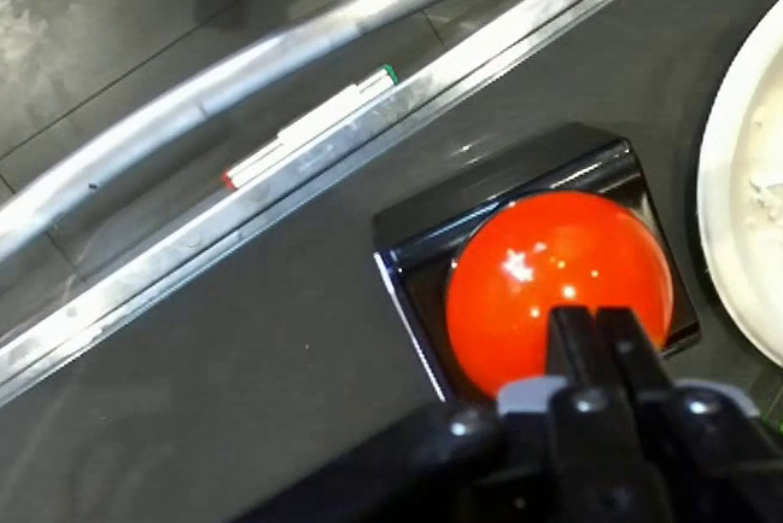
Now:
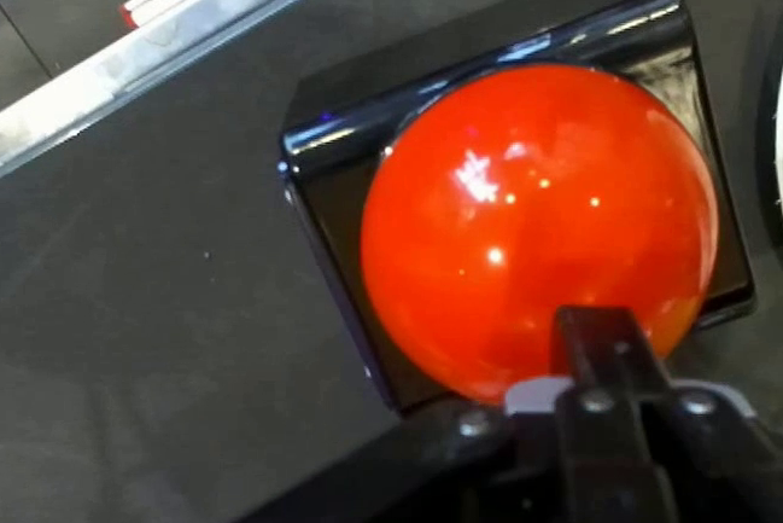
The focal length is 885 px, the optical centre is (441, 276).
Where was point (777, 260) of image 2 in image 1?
[713, 312]
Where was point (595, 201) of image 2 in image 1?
[595, 273]
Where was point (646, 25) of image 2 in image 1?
[609, 163]
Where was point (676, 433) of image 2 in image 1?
on the gripper
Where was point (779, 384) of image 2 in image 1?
hidden
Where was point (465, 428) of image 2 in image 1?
on the gripper
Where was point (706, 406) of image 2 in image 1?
on the gripper
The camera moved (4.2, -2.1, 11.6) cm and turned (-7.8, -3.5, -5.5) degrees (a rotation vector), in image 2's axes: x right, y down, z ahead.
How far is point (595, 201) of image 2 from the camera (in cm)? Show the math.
In image 1: (595, 273)
Lens distortion: small
With the camera's turn undone = (595, 273) rotated by (7.8, 3.5, 5.5) degrees = (658, 169)
Shift in x = 658 − 595 = 63 px
Pixels from centre = 658 − 441 = 217 px
Depth = (focal length × move right − pixels from centre × move ahead) ÷ shift = (885 × 4.2 − 217 × 11.6) ÷ 63 = (3717 − 2517.2) ÷ 63 = 1199.8 ÷ 63 = 19.0 cm
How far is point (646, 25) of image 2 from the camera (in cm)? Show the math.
In image 1: (609, 163)
Lens distortion: small
With the camera's turn undone = (609, 163) rotated by (7.8, 3.5, 5.5) degrees = (687, 55)
Shift in x = 687 − 646 = 41 px
Pixels from centre = 687 − 441 = 246 px
Depth = (focal length × move right − pixels from centre × move ahead) ÷ shift = (885 × 4.2 − 246 × 11.6) ÷ 41 = (3717 − 2853.6) ÷ 41 = 863.4 ÷ 41 = 21.1 cm
